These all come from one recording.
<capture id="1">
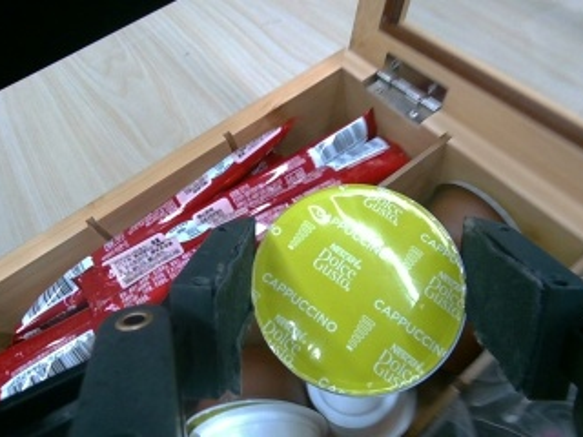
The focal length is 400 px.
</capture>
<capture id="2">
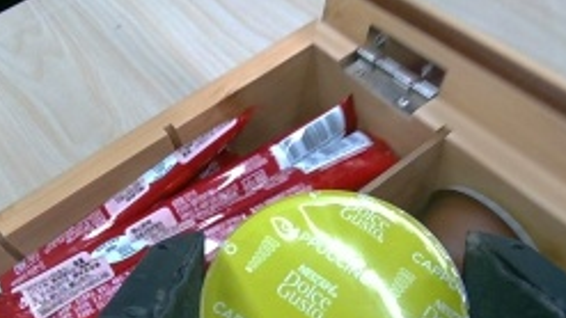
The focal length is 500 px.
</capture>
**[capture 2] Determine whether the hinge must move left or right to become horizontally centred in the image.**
left

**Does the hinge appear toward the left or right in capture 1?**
right

